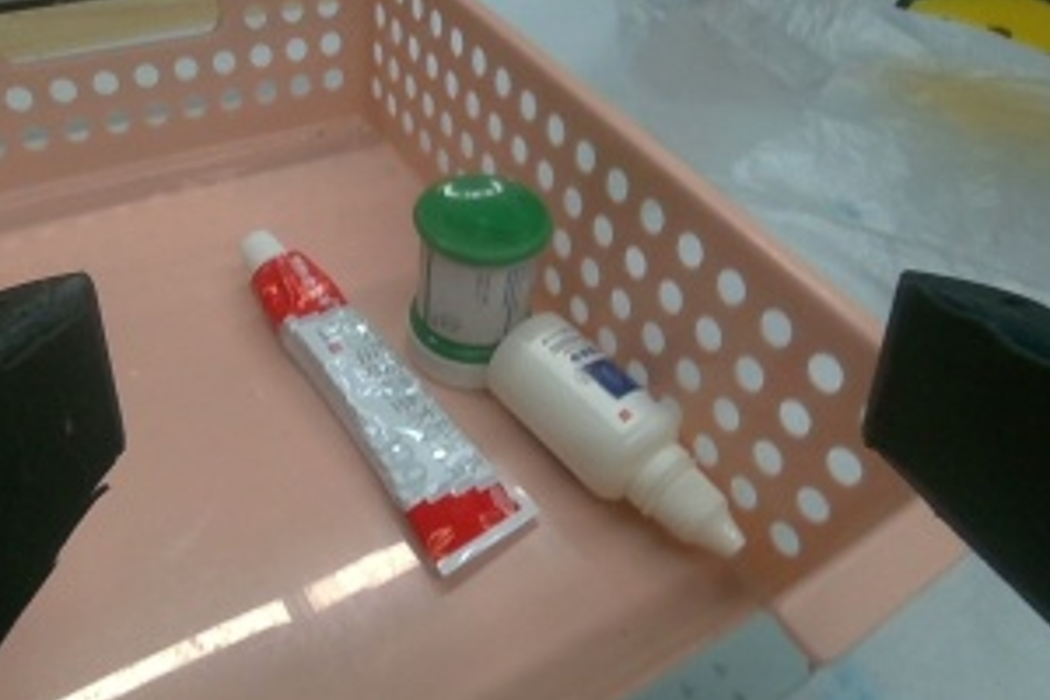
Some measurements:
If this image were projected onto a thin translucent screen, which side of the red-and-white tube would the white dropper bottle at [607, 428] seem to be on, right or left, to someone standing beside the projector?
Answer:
right
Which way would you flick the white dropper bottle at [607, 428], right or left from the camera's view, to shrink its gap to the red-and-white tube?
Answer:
left
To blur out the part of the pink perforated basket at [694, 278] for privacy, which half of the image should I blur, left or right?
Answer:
right
